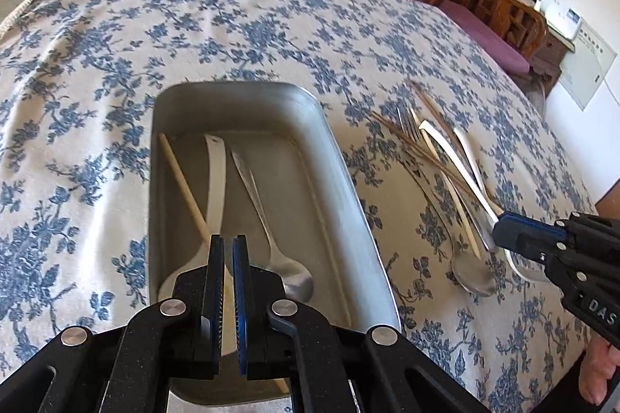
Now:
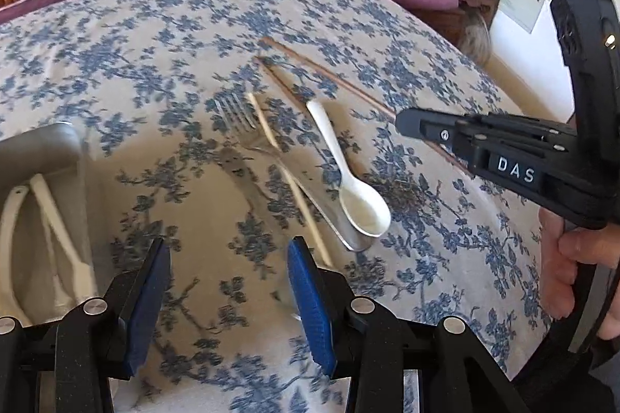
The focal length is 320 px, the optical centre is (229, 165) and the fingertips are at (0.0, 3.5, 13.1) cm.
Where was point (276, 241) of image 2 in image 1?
[446, 233]
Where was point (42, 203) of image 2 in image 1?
[235, 158]
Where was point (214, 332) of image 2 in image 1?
[410, 301]
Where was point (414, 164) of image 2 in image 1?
[518, 198]
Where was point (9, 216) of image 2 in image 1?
[214, 162]
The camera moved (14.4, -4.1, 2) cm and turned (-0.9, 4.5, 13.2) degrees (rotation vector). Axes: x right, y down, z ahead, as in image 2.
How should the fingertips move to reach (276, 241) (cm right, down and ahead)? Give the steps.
In image 1: (446, 233)
Lens distortion: too large to triangulate
Depth ≈ 22.1 cm
Right of the camera ≈ 3.3 cm
Down from the camera ≈ 5.4 cm
From the fingertips = (right, down, depth) − fingertips = (3.3, 5.4, 22.1) − (0.0, 3.5, 13.1) = (3.3, 1.9, 9.0) cm
If I closed now, would that point be between the fingertips? no
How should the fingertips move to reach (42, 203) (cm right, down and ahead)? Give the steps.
In image 1: (235, 158)
Lens distortion: too large to triangulate
Depth ≈ 22.9 cm
Right of the camera ≈ -15.4 cm
Down from the camera ≈ 3.1 cm
From the fingertips = (right, down, depth) − fingertips = (-15.4, 3.1, 22.9) − (0.0, 3.5, 13.1) = (-15.4, -0.4, 9.8) cm
If I closed now, would that point be between the fingertips? no
